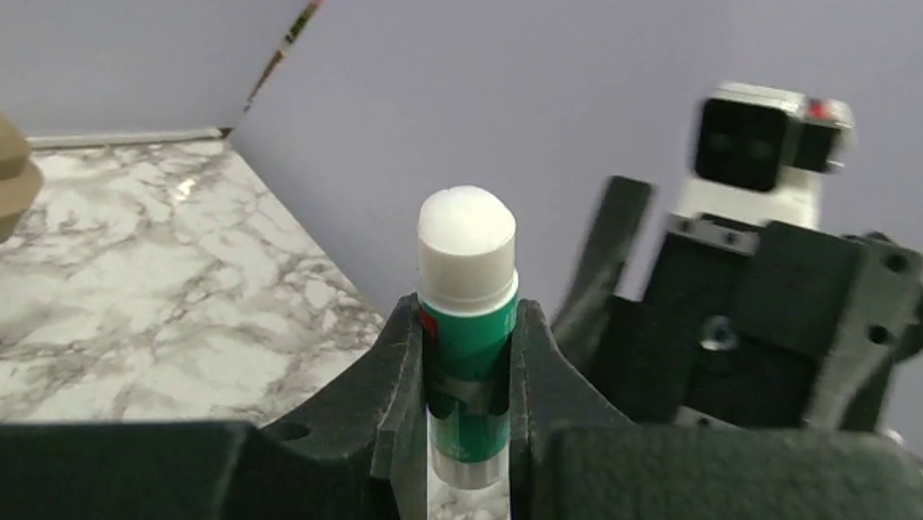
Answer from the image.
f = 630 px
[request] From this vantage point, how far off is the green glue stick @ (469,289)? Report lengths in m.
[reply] About 0.114 meters.
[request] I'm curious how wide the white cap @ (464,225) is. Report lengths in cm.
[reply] About 1.7 centimeters.
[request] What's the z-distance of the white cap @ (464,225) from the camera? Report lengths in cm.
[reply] About 11.0 centimeters.
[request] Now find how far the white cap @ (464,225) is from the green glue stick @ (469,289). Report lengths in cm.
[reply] About 1.2 centimeters.
